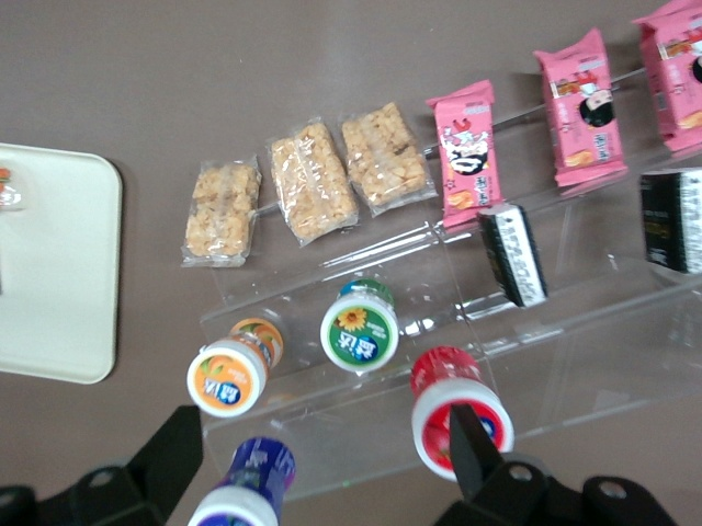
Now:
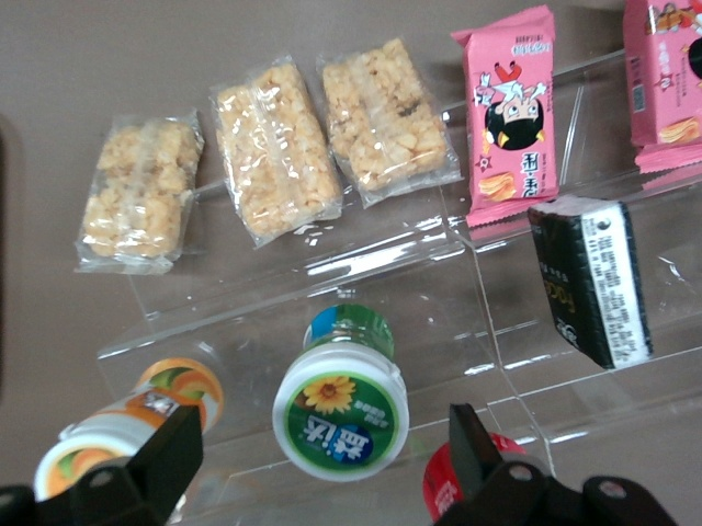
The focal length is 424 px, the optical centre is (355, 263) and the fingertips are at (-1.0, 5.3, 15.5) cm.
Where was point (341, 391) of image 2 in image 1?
[358, 316]
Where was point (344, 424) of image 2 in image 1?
[361, 336]
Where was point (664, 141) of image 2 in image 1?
[569, 165]
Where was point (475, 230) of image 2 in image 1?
[449, 229]
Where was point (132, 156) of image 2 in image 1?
[216, 188]
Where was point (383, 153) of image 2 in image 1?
[383, 181]
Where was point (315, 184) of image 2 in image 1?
[339, 202]
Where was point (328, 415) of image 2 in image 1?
[352, 331]
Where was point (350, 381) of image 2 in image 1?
[363, 311]
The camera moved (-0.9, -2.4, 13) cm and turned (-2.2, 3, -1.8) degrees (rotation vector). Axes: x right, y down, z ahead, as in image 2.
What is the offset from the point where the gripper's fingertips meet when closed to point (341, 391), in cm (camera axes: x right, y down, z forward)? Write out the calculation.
In image 1: (358, 316)
Lens distortion: small
Without the rotation = (358, 316) rotated by (2.2, -3, 1.8) degrees = (334, 299)
Parallax in y = 299 - 391 = -92 px
Pixels from centre = 299 - 263 = 36 px
Depth = (focal length * move down - pixels from centre * move ahead) / parallax = (424 * (-2.4) - 36 * 13) / (-92) = (-1017.6 - 468) / (-92) = -1485.6 / (-92) = 16.1 cm
Right of the camera = (x - centre x) * depth / focal length = (341 - 355) * 16.1 / 424 = -0.5 cm
Down from the camera = (y - centre y) * depth / focal length = (391 - 263) * 16.1 / 424 = 4.9 cm
Offset = (right, down, depth) - fingertips = (-0.5, 4.9, 16.1) - (-1.0, 5.3, 15.5) = (0.5, -0.4, 0.6) cm
Between the fingers? maybe
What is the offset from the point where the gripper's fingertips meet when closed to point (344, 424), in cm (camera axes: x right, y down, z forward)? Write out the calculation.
In image 1: (361, 336)
Lens distortion: small
Without the rotation = (361, 336) rotated by (2.2, -3, 1.8) degrees = (337, 319)
Parallax in y = 319 - 424 = -105 px
Pixels from centre = 319 - 263 = 56 px
Depth = (focal length * move down - pixels from centre * move ahead) / parallax = (424 * (-2.4) - 56 * 13) / (-105) = (-1017.6 - 728) / (-105) = -1745.6 / (-105) = 16.6 cm
Right of the camera = (x - centre x) * depth / focal length = (344 - 355) * 16.6 / 424 = -0.4 cm
Down from the camera = (y - centre y) * depth / focal length = (424 - 263) * 16.6 / 424 = 6.3 cm
Offset = (right, down, depth) - fingertips = (-0.4, 6.3, 16.6) - (-1.0, 5.3, 15.5) = (0.6, 1.0, 1.1) cm
Between the fingers? maybe
